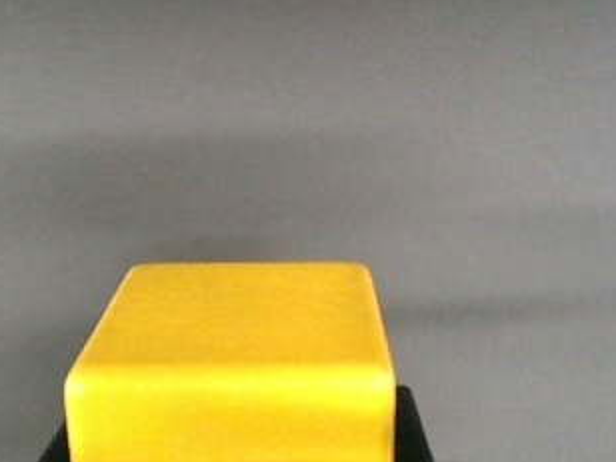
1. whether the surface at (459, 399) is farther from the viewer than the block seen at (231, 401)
Yep
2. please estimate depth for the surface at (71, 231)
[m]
0.270 m
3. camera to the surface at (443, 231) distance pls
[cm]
27.0 cm
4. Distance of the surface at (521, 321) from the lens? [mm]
278 mm
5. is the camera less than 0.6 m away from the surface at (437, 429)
Yep
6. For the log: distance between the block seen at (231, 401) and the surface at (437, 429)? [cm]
18.5 cm
